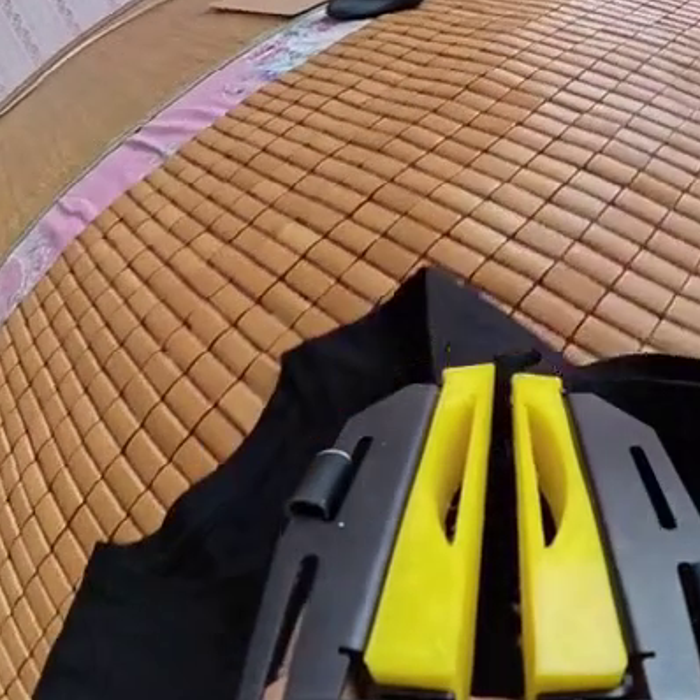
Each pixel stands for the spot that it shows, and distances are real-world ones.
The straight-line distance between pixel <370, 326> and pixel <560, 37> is 46.5 cm.
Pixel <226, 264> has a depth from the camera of 44.5 cm.
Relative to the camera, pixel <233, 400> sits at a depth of 36.4 cm.
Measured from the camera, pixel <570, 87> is 44.0 cm away.
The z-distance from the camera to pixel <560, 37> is 50.3 cm.
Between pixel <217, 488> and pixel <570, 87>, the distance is 49.1 cm.
